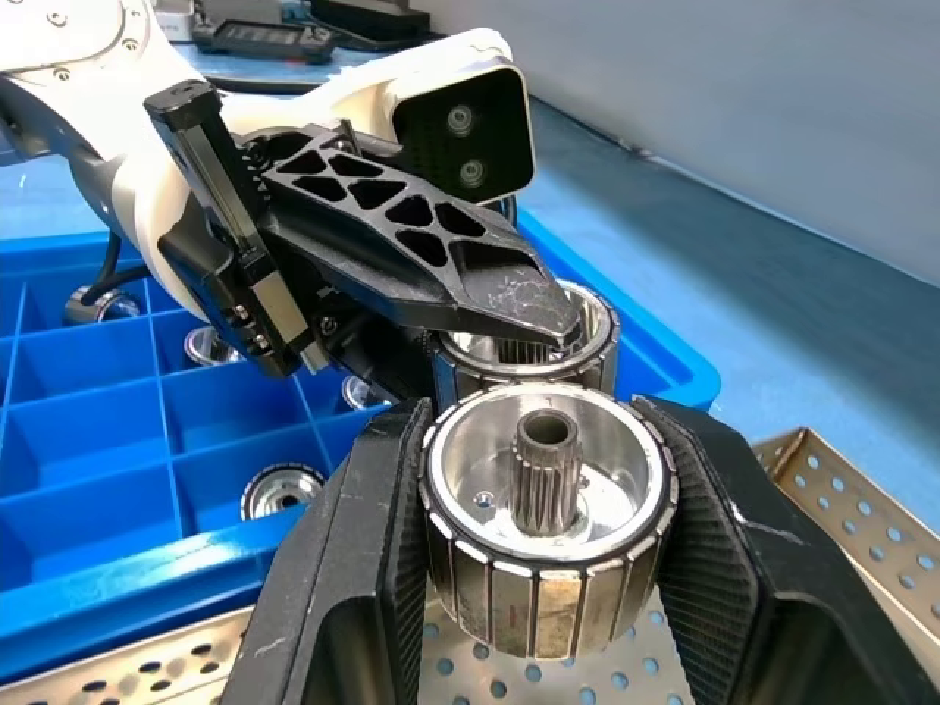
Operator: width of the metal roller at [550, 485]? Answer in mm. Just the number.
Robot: 29
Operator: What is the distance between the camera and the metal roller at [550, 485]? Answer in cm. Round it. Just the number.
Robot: 7
